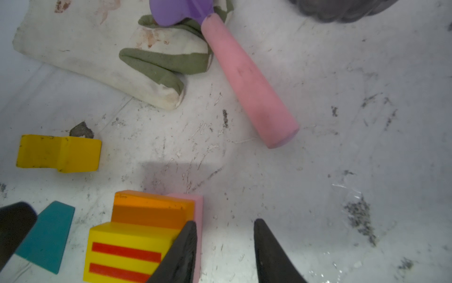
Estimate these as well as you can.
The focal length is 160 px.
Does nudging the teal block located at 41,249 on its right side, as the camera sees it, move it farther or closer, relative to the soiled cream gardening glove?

farther

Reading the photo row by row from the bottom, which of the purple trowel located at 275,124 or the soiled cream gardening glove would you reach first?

the purple trowel

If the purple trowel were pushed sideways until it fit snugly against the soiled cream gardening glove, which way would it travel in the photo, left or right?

left

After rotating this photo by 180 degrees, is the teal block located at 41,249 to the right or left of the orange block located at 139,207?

right

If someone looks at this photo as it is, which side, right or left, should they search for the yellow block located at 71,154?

left

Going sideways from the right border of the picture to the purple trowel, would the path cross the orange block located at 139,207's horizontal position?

no

